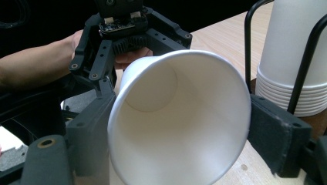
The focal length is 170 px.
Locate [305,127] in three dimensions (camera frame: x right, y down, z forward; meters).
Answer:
(0.051, 0.013, 0.060)

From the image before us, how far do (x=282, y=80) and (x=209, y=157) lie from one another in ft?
0.45

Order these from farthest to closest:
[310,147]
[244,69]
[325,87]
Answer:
[244,69] → [325,87] → [310,147]

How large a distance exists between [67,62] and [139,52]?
0.19 metres

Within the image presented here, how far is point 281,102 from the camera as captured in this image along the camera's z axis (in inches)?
7.37

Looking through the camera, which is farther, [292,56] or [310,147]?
[292,56]

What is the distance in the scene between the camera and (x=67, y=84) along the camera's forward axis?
14.77 inches

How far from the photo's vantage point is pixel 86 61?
0.14 metres

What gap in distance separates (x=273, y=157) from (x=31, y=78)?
394mm

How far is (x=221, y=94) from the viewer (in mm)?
91

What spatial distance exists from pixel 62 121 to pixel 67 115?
999 mm

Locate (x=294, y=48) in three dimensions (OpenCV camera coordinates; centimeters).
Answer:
(12.0, -4.0, 15.2)

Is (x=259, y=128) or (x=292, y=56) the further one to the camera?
(x=292, y=56)

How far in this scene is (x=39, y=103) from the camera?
35.0 cm

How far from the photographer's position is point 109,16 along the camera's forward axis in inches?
6.64

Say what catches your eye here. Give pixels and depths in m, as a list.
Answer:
- cup stacks (293, 58): 0.157 m

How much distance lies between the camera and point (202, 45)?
41.5cm

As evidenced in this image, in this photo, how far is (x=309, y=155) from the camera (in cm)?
5.9
